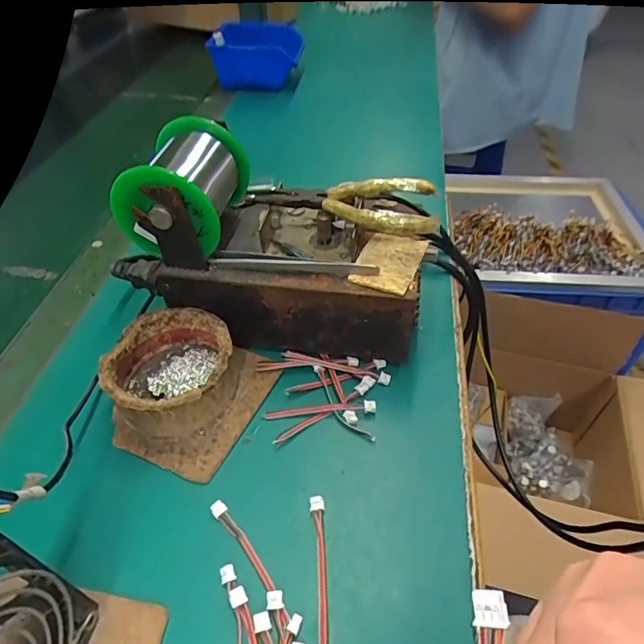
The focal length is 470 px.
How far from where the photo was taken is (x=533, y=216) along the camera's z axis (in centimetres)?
116.6

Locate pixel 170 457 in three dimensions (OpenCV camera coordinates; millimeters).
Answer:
(-96, 86, 300)

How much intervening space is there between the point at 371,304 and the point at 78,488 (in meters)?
0.215

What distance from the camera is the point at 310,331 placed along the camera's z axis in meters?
0.336

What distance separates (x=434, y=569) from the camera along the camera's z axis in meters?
0.253

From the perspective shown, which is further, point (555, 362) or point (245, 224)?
point (555, 362)

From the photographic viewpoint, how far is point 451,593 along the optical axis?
245mm

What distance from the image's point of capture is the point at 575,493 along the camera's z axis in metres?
1.017

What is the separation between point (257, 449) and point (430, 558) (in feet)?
0.392

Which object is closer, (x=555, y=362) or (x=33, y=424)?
(x=33, y=424)

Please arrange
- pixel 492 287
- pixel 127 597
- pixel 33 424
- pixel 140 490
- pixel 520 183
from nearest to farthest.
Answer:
pixel 127 597, pixel 140 490, pixel 33 424, pixel 492 287, pixel 520 183

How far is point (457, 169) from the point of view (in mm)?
1490

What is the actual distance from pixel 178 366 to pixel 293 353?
0.270 ft

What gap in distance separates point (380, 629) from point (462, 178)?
117.8cm

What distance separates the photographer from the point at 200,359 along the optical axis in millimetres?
342

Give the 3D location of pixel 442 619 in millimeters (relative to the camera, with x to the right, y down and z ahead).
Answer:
(61, 150, 237)

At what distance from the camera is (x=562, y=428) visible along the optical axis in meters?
1.118

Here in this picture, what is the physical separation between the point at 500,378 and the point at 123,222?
0.967m

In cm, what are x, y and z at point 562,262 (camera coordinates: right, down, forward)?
(51.4, -12.7, 100.5)

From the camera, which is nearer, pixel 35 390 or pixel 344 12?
pixel 35 390

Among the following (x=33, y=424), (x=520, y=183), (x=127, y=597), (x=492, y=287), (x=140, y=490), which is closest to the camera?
(x=127, y=597)

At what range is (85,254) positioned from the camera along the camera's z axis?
45.6cm

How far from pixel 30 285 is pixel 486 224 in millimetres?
957
